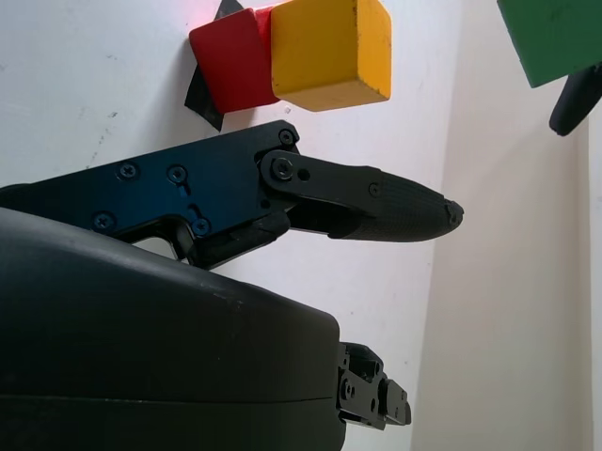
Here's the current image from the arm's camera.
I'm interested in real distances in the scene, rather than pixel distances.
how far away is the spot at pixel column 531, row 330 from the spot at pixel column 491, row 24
60.1 cm.
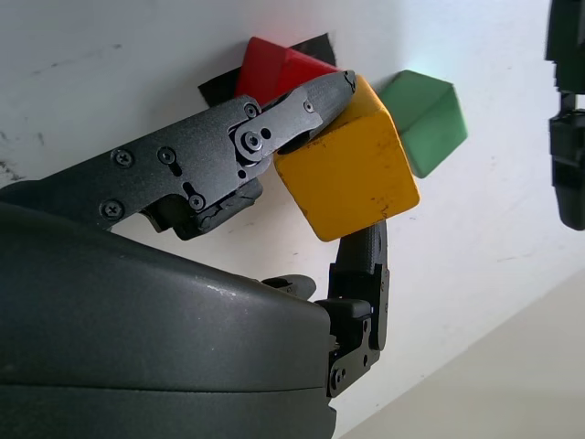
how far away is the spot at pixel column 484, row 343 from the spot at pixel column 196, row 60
59.9 cm.
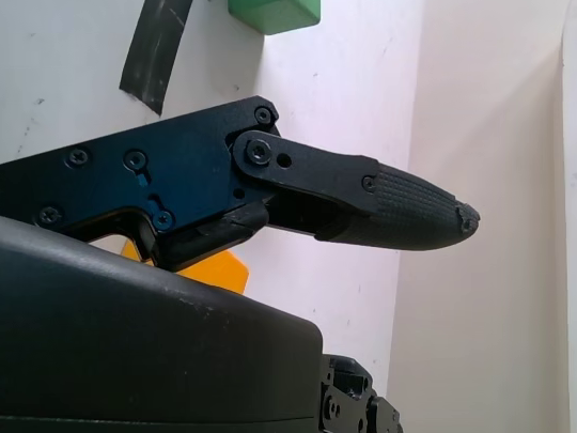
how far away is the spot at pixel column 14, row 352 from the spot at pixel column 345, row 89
41.1 cm.
